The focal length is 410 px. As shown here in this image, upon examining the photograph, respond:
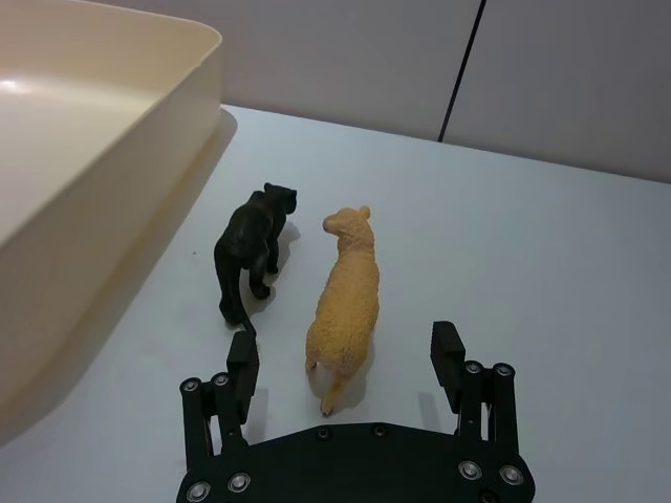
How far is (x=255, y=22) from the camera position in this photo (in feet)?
1.211

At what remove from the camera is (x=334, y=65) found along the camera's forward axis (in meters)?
0.387

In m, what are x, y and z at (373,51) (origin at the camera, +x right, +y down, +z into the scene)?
(0.036, -0.182, 0.374)

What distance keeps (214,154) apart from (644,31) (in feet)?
1.200

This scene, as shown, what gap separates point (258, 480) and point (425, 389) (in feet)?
0.412

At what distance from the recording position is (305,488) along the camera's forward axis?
99mm

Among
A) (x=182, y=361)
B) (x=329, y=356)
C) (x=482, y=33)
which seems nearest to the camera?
(x=329, y=356)

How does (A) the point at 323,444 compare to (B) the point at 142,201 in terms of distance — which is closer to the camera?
(A) the point at 323,444

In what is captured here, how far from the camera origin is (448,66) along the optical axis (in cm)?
37.4

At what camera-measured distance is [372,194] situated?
1.096 feet

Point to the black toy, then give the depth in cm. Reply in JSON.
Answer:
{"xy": [253, 246], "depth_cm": 20.2}

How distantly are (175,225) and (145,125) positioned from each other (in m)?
0.074

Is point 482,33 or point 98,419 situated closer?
point 98,419

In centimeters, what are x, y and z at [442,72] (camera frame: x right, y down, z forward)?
(10.0, -16.5, 37.8)

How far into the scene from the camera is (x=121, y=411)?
0.594 feet

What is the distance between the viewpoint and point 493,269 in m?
0.280

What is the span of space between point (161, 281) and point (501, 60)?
335mm

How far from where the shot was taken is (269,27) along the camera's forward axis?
1.218 feet
